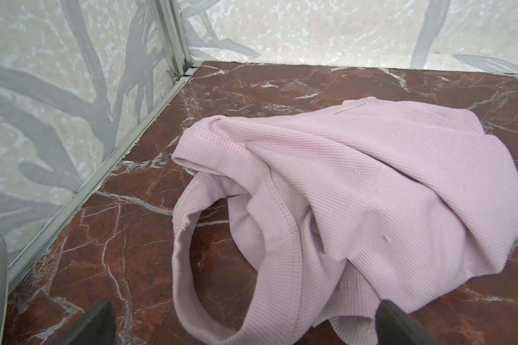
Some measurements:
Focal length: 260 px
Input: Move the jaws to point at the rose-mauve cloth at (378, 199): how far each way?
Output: right: 6.9 centimetres / up: 1.4 centimetres
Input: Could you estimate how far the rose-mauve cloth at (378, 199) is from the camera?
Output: roughly 13.5 centimetres
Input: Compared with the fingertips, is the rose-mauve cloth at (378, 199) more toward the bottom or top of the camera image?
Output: top
